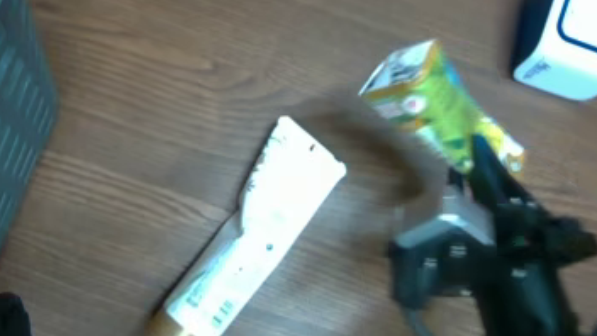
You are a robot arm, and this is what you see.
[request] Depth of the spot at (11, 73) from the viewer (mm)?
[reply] Approx. 302 mm.
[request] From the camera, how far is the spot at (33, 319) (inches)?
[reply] Approx. 17.3 in.
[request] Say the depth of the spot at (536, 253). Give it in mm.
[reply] Approx. 337 mm.
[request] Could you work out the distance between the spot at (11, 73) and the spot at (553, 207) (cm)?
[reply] Approx. 47.4 cm.
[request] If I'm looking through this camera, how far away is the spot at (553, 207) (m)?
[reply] Approx. 0.530 m.
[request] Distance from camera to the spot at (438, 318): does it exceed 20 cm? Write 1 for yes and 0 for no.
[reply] 1
